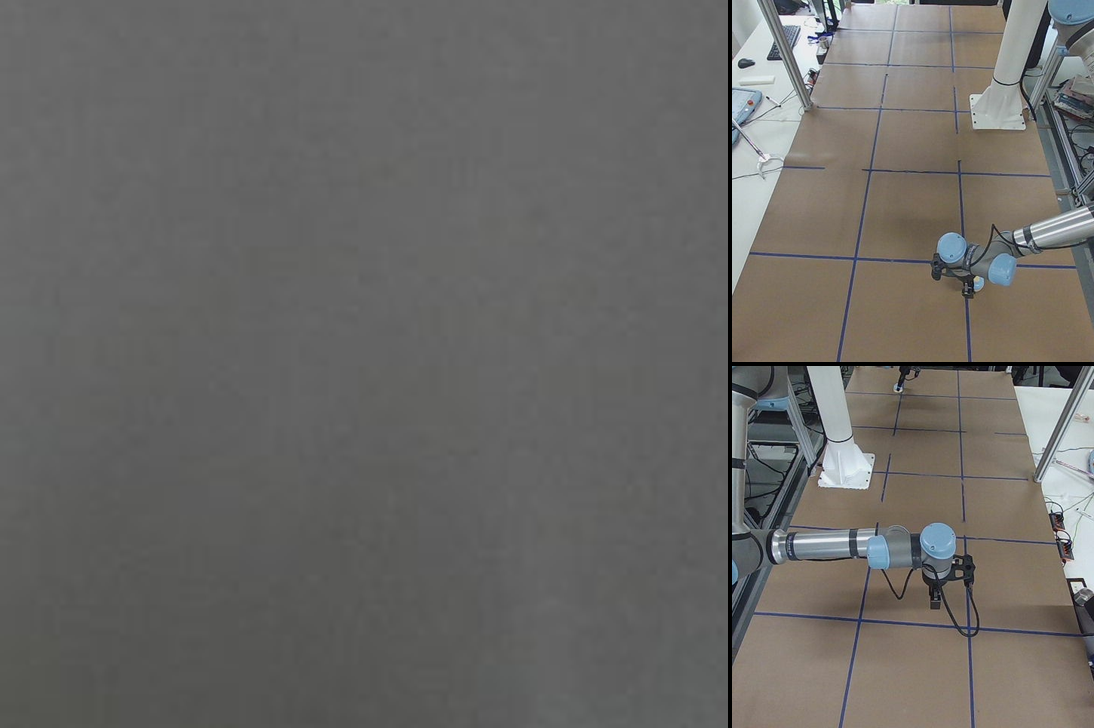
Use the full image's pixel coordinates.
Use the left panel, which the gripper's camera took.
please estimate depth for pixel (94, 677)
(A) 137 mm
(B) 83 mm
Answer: (A)
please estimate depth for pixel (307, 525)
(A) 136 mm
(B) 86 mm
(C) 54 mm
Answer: (A)
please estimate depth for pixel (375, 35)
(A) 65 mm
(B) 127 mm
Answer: (B)
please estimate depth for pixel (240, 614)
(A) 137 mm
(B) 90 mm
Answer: (A)
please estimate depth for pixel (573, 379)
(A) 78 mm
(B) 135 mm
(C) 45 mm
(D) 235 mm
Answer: (B)
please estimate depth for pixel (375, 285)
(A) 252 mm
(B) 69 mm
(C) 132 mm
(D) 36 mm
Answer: (C)
